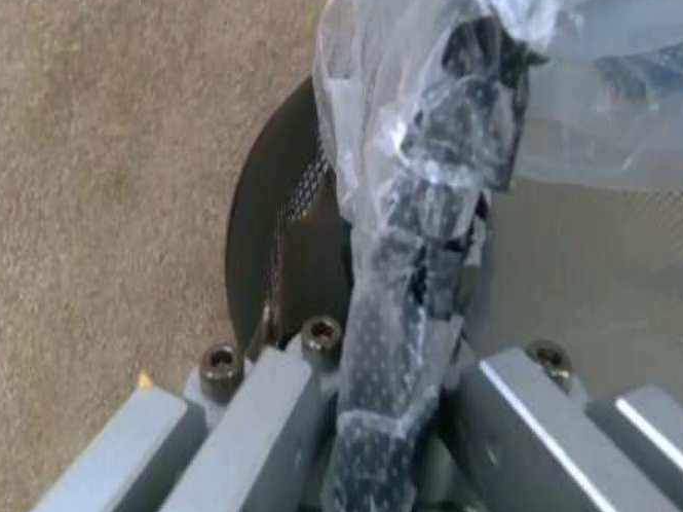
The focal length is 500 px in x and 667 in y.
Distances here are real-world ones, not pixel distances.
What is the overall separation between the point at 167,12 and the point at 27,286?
18.4 cm

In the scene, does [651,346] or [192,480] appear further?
[651,346]

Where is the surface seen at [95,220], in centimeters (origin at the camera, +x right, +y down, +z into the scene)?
(-18.1, -1.9, 35.2)

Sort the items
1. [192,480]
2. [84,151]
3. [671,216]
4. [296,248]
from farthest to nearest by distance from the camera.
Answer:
[84,151], [671,216], [296,248], [192,480]

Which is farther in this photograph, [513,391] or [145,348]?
[145,348]

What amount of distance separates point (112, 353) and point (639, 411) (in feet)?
1.14

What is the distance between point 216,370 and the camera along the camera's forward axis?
0.308ft

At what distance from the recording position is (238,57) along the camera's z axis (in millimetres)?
376

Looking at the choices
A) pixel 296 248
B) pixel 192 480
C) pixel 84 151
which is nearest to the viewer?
pixel 192 480

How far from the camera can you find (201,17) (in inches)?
14.55

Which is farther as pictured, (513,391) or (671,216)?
(671,216)

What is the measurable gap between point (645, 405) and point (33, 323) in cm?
37.3

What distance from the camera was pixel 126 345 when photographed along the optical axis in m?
0.36

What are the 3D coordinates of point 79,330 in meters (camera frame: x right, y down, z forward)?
(-0.189, 0.041, 0.348)

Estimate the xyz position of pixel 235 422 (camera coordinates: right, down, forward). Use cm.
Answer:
(-1.7, 2.0, 7.9)

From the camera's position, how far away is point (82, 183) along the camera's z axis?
0.35 metres

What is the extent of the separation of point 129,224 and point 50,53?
113 mm

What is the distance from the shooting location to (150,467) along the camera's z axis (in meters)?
0.07

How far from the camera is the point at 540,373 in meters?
0.09

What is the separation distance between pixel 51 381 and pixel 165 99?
175 mm

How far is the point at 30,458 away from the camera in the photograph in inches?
13.35

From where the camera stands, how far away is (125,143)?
358mm
